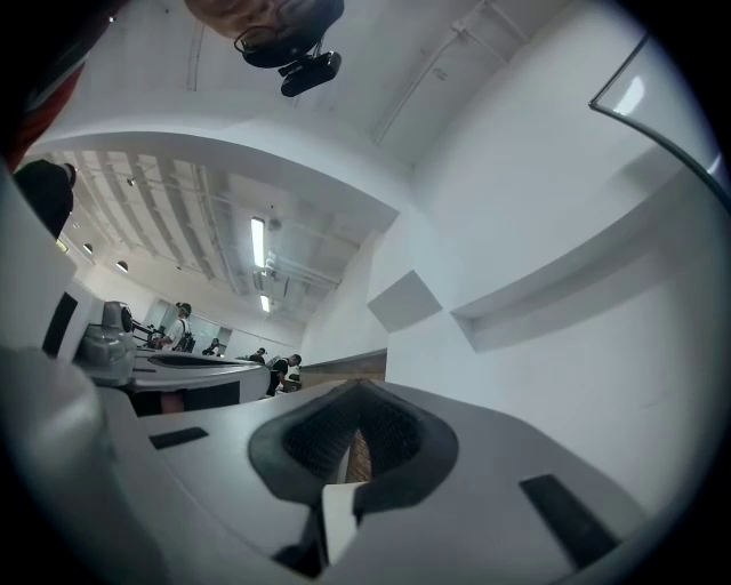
### How far into the scene is the point at (481, 171), counting from the camera?
Roughly 2.1 feet from the viewpoint.

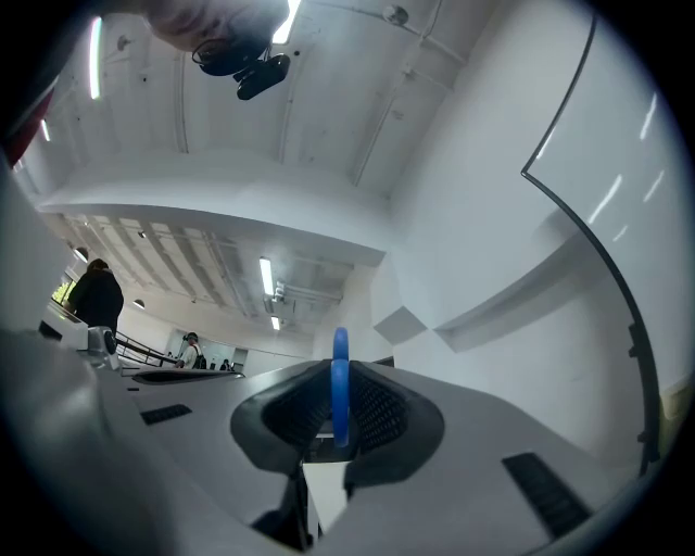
### How far into the scene is the point at (371, 217), counting from the camera?
Roughly 4.9 feet from the viewpoint.

